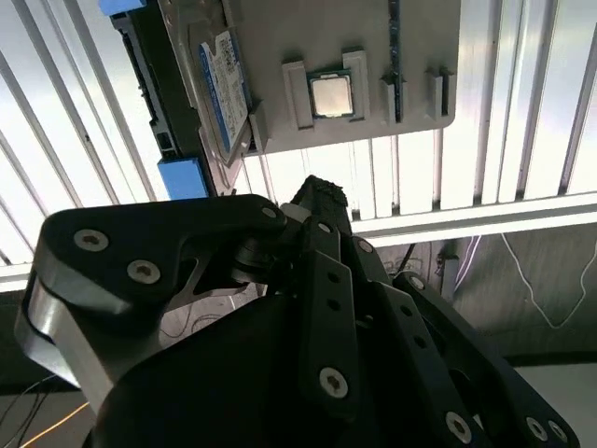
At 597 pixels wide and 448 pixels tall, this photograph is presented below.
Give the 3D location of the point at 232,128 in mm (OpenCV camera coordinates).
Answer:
(-40, -58, 230)

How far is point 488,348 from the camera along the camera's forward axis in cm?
10.1

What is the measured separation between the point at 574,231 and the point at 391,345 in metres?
1.610

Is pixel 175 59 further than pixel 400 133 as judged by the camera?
No

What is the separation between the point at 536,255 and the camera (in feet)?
4.603

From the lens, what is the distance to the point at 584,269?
56.31 inches

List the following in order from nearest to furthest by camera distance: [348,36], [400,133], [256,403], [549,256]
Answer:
[256,403] < [348,36] < [400,133] < [549,256]

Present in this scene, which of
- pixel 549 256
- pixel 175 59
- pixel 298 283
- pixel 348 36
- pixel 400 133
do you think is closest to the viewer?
pixel 298 283

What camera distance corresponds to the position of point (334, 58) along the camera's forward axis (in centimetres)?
28.9

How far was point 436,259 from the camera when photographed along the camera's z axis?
1.428m

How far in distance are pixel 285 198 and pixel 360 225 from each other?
0.082m

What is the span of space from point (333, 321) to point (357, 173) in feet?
0.936

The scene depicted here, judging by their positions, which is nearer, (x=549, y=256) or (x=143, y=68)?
(x=143, y=68)

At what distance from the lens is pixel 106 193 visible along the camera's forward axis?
1.217 feet

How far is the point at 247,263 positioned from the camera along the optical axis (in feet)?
0.358

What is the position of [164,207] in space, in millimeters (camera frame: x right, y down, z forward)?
(-33, -4, 92)

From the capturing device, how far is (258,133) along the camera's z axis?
0.287m

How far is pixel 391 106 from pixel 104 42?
236 millimetres

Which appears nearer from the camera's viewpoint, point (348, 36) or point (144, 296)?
point (144, 296)

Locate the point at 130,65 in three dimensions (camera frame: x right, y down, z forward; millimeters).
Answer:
(-139, -130, 305)

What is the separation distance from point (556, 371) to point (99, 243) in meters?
2.167

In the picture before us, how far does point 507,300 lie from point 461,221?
1391 mm

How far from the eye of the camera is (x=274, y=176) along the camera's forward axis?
35.7 cm
